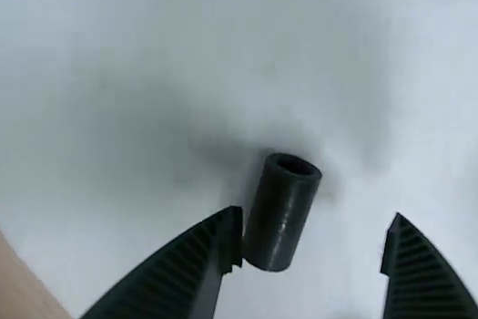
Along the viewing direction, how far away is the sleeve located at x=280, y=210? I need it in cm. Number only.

12

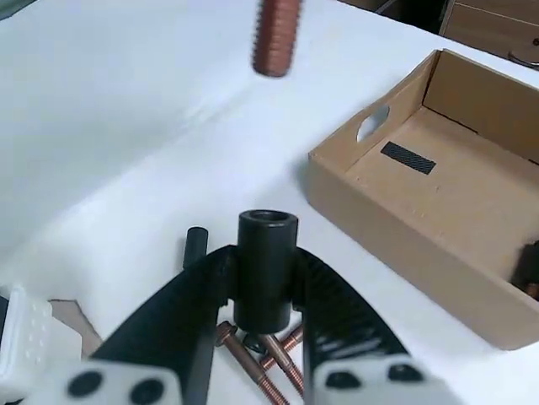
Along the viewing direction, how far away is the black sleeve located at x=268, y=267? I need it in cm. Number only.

13

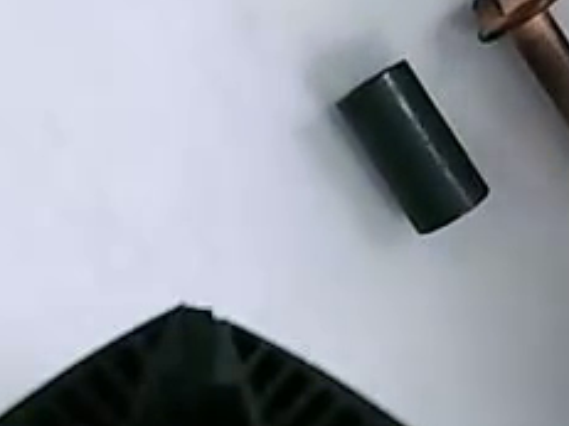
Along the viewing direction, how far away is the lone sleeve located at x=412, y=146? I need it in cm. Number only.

22

